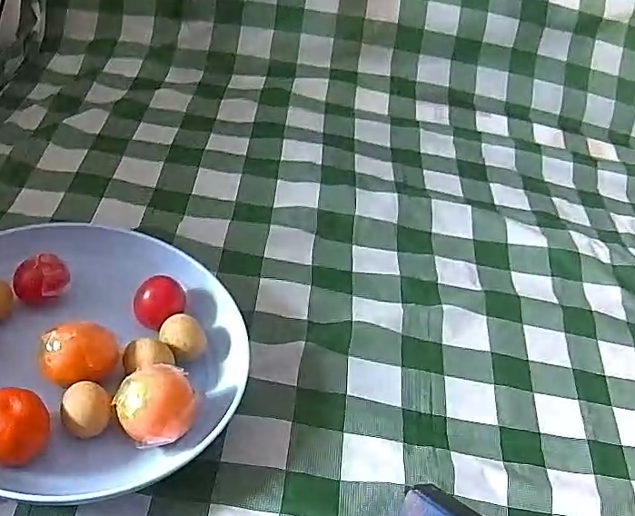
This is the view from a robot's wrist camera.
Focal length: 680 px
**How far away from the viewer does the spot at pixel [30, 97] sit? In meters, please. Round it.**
0.55

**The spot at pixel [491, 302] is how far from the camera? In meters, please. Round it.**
0.45

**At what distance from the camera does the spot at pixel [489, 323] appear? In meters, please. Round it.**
0.44

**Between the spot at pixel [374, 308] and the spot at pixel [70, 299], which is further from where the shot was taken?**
spot at pixel [374, 308]

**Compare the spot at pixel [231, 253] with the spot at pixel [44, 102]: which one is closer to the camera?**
spot at pixel [231, 253]

